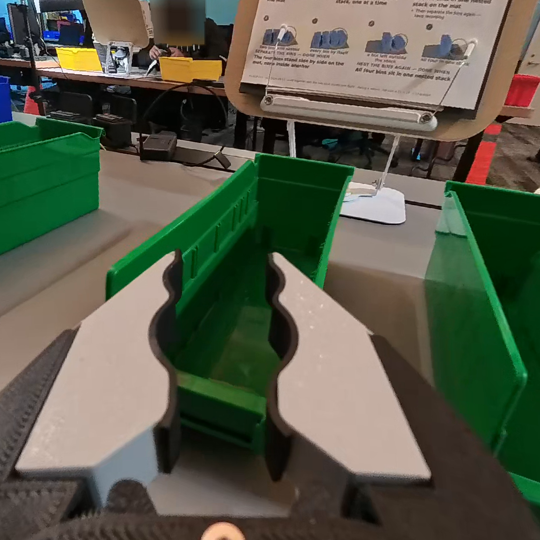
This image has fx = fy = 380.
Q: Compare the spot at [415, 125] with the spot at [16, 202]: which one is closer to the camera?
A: the spot at [16, 202]
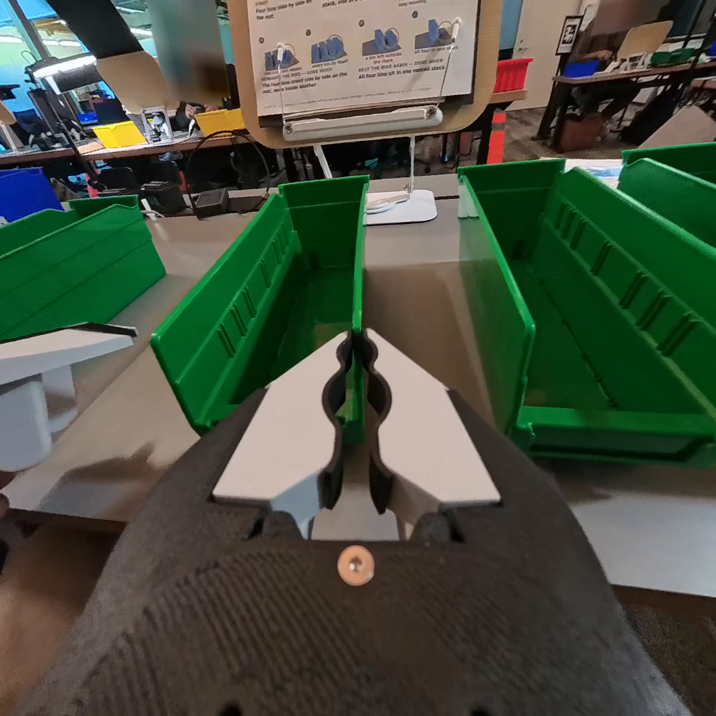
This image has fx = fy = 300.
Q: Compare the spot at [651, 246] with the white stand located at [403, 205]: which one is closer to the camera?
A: the spot at [651, 246]
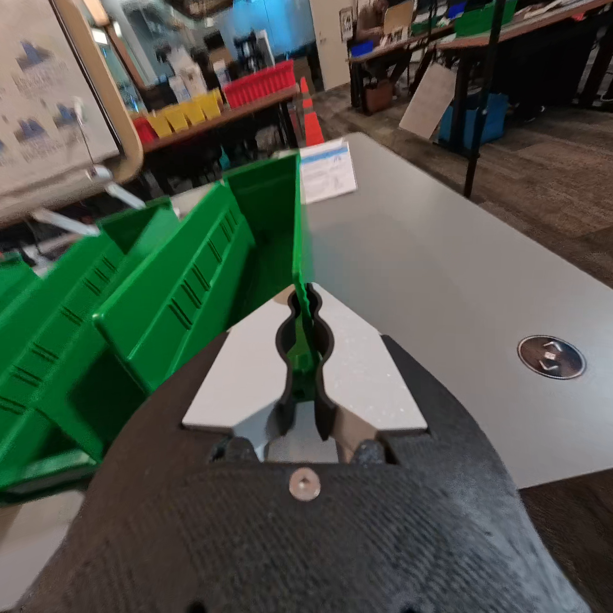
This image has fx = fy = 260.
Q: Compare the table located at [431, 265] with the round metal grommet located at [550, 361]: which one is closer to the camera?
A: the round metal grommet
